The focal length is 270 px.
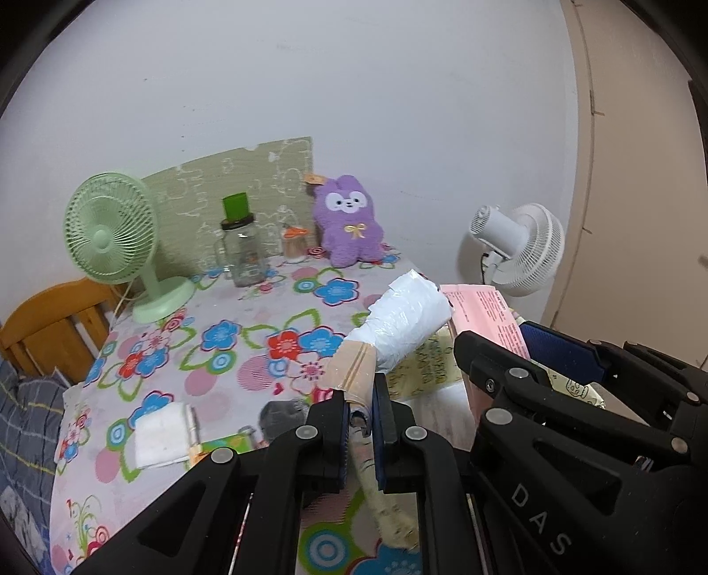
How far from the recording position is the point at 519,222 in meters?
0.662

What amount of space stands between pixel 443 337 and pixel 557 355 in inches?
5.44

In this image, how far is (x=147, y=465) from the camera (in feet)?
0.675

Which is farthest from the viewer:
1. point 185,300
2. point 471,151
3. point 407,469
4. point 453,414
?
point 471,151

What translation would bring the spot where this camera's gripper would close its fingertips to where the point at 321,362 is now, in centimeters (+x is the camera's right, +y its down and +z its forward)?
(-4.6, 3.6, 22.0)

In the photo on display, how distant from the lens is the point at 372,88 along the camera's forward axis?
496 millimetres

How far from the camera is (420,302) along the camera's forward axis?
128mm

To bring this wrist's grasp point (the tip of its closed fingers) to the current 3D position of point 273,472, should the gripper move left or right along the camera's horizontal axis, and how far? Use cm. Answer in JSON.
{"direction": "left", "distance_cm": 2.1}

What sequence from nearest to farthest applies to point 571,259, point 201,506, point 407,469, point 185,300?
point 201,506 → point 407,469 → point 185,300 → point 571,259

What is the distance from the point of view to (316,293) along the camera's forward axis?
19.41 inches

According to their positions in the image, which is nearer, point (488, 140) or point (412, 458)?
point (412, 458)

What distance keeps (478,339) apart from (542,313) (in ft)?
4.495

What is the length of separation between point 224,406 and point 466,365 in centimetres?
29.4

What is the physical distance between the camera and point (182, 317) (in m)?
0.458

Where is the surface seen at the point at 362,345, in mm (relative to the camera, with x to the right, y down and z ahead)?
(2, 15, 111)

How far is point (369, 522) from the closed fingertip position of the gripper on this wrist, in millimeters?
160

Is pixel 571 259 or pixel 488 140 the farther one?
pixel 571 259

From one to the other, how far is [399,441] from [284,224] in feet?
2.094

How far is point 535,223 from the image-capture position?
60.8 cm

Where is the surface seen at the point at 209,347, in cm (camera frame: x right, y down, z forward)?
(-23.2, 6.1, 38.3)

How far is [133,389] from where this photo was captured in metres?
0.306

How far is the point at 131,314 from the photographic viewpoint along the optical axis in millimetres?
479

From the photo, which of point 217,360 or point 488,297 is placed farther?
point 217,360

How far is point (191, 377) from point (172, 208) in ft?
1.420

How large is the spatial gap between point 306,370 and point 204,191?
0.491m

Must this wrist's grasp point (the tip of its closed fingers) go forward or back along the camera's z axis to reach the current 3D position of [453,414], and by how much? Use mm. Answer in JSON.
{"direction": "forward", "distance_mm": 117}

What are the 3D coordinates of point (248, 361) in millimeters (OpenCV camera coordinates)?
(-152, 73, 357)
